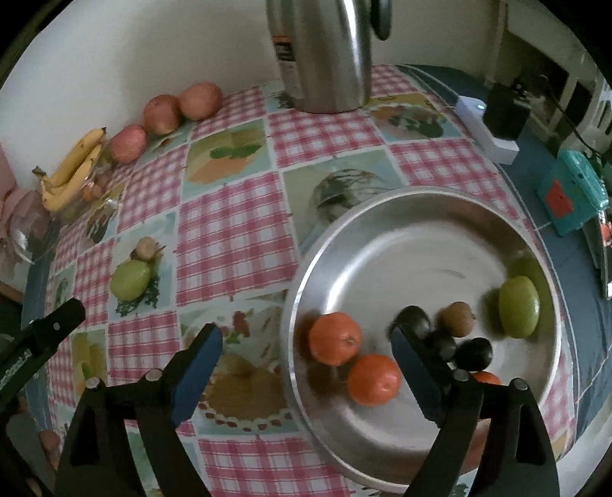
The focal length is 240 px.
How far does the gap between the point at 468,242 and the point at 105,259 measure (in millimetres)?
425

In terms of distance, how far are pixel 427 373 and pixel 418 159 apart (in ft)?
0.73

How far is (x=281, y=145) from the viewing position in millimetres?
256

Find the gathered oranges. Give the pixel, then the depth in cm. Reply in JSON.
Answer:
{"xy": [335, 338], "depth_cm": 13.6}

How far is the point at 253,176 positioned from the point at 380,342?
20.2 cm

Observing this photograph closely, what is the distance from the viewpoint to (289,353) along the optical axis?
135 mm

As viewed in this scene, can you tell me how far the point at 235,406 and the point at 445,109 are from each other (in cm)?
43.3

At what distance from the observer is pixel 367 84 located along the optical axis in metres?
0.26

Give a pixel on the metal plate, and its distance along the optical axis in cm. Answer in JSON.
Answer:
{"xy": [383, 214], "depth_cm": 17.3}

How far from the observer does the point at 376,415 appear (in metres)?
0.13

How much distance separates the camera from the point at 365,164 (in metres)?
0.23

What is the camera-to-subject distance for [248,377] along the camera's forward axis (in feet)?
0.52

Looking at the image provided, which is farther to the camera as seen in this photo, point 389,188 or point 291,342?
point 389,188

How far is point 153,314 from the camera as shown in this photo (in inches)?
7.64

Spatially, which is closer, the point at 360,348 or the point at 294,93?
the point at 360,348

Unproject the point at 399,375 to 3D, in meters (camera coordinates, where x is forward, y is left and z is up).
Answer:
(0.125, -0.059, -0.079)

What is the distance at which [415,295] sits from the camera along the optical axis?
0.17 meters

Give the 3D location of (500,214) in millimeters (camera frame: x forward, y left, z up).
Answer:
(149, -165, 32)
